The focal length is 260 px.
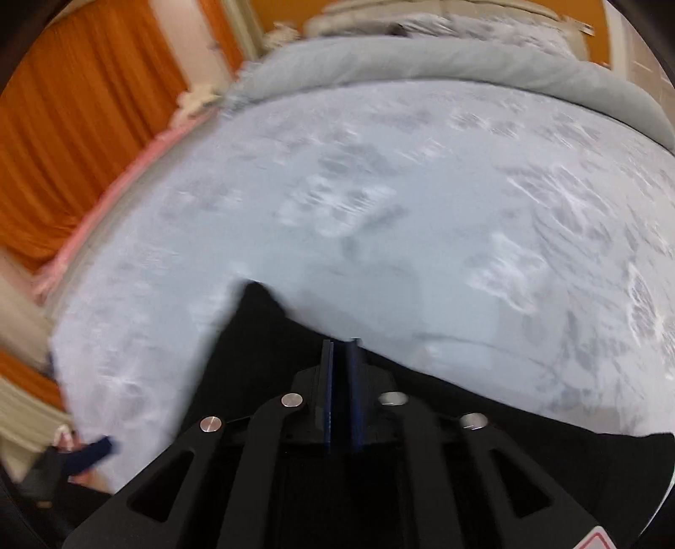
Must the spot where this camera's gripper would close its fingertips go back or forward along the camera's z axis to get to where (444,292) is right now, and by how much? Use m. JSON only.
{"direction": "forward", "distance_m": 0.056}

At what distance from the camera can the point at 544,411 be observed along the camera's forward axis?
0.113 meters

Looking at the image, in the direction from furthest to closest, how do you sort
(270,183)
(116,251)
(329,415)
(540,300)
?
(116,251)
(270,183)
(540,300)
(329,415)

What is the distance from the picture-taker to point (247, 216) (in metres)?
0.319

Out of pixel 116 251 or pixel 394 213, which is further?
pixel 116 251

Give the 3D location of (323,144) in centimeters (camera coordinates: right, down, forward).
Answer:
(-2.7, -23.4, 39.6)

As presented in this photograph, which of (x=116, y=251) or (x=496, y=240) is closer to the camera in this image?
(x=496, y=240)

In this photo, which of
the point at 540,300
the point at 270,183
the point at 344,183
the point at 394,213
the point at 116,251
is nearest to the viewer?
the point at 540,300

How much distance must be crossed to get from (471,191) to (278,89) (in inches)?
37.01

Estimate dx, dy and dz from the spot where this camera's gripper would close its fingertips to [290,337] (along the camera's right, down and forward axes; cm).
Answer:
(-3.7, 0.3, 6.0)

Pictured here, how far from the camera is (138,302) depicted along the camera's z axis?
291 mm

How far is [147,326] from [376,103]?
606 millimetres

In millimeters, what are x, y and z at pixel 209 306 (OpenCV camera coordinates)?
(-132, 24, 243)

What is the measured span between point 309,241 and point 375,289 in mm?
91

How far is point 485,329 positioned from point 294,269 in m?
0.170

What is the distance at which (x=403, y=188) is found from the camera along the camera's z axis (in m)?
0.270

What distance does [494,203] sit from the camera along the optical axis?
8.78 inches

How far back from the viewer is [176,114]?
1.625 m

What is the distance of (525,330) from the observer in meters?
0.148

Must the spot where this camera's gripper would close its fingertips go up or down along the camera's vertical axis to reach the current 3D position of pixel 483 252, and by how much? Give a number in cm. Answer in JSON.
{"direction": "up", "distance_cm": 6.3}

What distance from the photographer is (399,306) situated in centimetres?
18.9

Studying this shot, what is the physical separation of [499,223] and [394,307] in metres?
0.132

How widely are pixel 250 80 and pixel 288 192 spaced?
912 mm

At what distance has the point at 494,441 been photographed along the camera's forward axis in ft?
0.181

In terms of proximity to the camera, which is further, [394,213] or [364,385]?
[394,213]

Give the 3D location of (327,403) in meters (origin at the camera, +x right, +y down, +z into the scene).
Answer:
(-0.004, 0.040, 0.081)

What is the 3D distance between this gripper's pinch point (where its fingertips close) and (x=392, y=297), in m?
0.081
